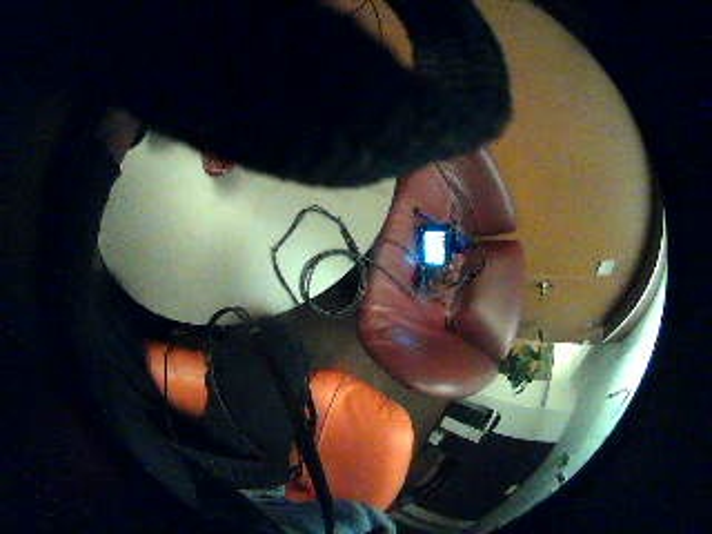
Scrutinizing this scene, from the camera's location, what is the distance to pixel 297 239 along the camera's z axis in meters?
0.336

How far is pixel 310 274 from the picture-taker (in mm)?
343

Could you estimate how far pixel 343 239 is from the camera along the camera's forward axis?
400 mm

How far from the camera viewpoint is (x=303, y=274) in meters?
0.341
